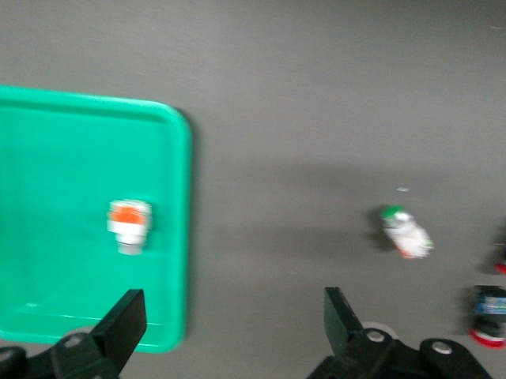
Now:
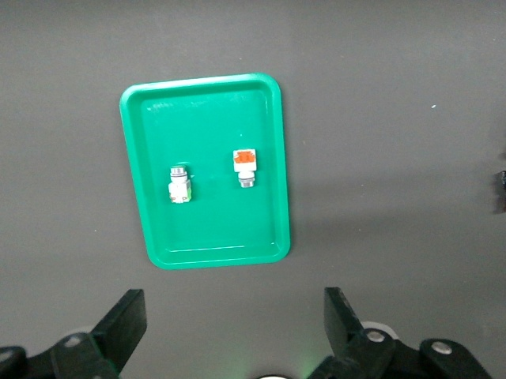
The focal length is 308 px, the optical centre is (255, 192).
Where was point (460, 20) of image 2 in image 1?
[457, 83]
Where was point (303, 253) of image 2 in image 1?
[203, 341]
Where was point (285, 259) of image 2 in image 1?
[179, 345]
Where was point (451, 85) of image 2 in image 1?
[430, 166]
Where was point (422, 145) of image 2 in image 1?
[379, 236]
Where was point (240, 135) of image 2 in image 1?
[130, 180]
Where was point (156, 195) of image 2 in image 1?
[6, 238]
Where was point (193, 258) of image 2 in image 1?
[49, 329]
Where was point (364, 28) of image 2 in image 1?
[325, 66]
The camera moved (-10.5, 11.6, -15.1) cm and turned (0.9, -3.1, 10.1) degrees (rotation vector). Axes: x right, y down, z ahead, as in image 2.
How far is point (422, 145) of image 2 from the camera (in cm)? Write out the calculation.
In image 1: (379, 236)
Lens distortion: small
Without the rotation = (379, 236) rotated by (-0.9, 3.1, -10.1) degrees = (405, 218)
Disparity in y = 218 - 145 = 73 px
Pixels from centre = 218 - 192 = 26 px
Depth = (focal length · move down - pixels from centre · move ahead) / disparity = (308 · 11.6 - 26 · (-15.1)) / 73 = (3572.8 - (-392.6)) / 73 = 3965.4 / 73 = 54.3 cm
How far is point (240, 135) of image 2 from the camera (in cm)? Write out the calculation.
In image 1: (130, 180)
Lens distortion: small
Without the rotation = (130, 180) rotated by (-0.9, 3.1, -10.1) degrees = (149, 205)
Disparity in x = 149 - 240 = -91 px
Pixels from centre = 149 - 255 = -106 px
Depth = (focal length · move right - pixels from centre · move ahead) / disparity = (308 · (-10.5) - (-106) · (-15.1)) / (-91) = (-3234 - 1600.6) / (-91) = -4834.6 / (-91) = 53.1 cm
